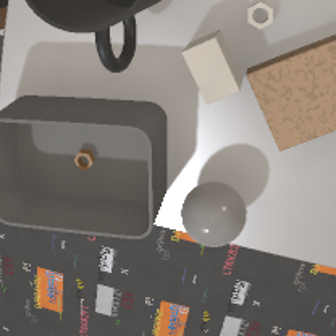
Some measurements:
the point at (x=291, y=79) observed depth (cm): 37.6
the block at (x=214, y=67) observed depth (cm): 36.8
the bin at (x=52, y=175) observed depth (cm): 47.6
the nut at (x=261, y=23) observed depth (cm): 37.6
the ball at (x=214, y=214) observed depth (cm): 40.4
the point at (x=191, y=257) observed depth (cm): 136.7
